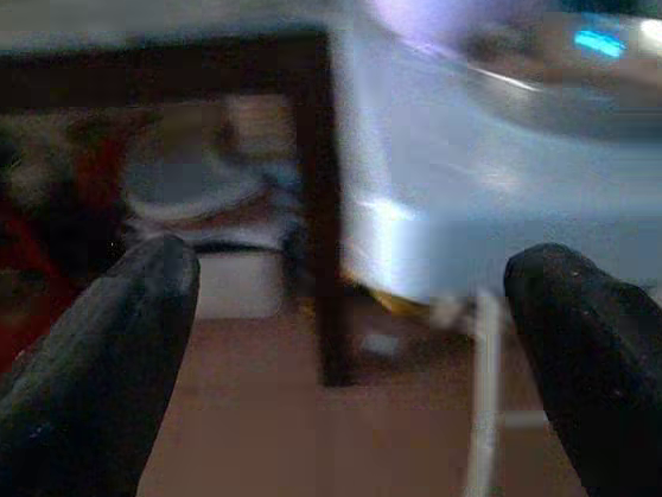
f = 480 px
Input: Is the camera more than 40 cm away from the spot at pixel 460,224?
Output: No.
